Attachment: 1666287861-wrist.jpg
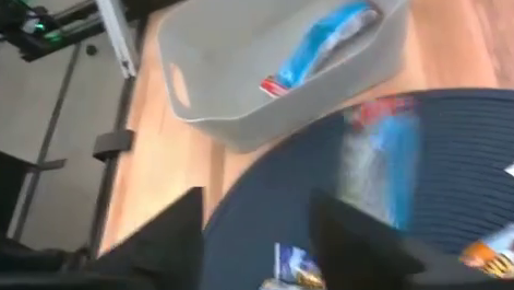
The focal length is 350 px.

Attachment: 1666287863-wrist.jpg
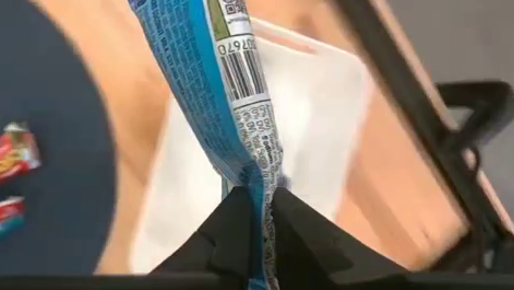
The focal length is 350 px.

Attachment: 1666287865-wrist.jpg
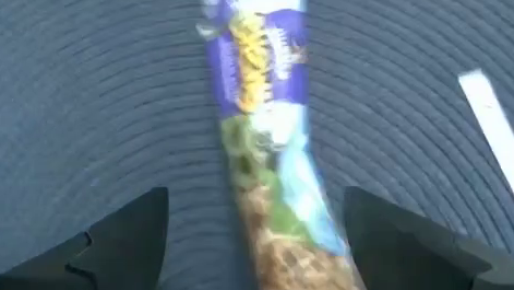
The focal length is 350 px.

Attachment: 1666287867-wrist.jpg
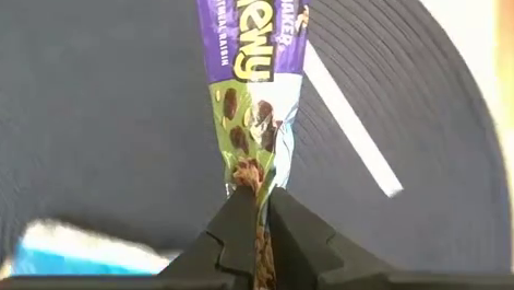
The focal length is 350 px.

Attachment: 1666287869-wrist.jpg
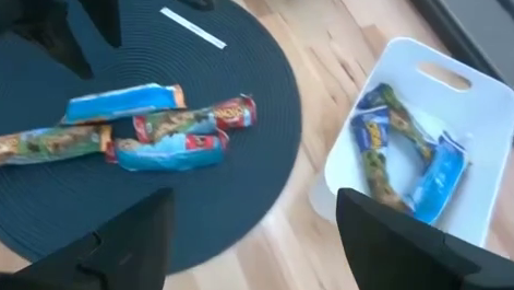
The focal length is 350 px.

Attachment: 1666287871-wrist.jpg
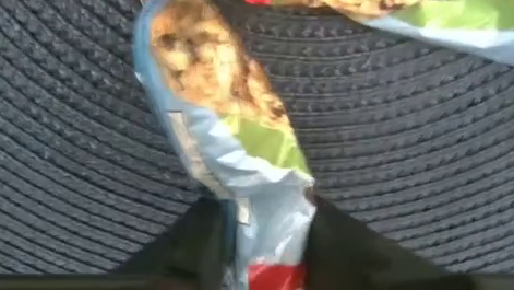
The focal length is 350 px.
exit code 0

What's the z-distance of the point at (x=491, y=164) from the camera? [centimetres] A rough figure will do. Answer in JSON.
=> {"result_cm": 12}
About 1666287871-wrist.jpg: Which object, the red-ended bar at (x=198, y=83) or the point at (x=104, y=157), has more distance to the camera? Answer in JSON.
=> {"result": "point at (x=104, y=157)"}
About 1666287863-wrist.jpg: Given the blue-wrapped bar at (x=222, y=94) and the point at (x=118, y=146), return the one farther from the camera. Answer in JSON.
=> {"result": "point at (x=118, y=146)"}
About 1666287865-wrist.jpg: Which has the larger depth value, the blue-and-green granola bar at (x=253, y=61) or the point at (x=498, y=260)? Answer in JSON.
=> {"result": "blue-and-green granola bar at (x=253, y=61)"}
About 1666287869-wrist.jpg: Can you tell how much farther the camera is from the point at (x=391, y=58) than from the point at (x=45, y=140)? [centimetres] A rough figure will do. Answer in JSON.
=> {"result_cm": 5}
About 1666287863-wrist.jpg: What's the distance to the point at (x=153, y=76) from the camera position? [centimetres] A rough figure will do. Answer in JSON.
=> {"result_cm": 30}
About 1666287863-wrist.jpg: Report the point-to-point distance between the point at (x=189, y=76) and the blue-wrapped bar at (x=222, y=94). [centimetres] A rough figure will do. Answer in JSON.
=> {"result_cm": 1}
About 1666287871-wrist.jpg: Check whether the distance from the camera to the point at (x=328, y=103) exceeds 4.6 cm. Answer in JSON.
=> {"result": true}
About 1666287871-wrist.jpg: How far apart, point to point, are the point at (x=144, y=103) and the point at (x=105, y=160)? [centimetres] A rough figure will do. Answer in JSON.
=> {"result_cm": 2}
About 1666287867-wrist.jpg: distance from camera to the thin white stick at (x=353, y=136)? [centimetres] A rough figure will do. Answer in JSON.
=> {"result_cm": 19}
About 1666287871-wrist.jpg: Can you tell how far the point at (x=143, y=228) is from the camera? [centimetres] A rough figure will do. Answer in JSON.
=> {"result_cm": 11}
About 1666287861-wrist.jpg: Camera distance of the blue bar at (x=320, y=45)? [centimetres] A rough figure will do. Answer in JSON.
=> {"result_cm": 32}
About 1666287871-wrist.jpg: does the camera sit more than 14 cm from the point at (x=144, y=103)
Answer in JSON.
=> {"result": false}
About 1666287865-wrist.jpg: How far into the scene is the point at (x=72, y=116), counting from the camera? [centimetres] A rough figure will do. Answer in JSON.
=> {"result_cm": 13}
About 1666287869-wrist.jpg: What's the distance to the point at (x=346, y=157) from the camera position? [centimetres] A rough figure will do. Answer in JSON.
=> {"result_cm": 40}
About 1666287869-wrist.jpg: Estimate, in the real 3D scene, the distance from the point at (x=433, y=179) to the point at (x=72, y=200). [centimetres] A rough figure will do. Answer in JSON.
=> {"result_cm": 36}
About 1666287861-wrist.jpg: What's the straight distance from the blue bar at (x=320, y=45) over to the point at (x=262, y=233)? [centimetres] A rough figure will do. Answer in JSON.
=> {"result_cm": 17}
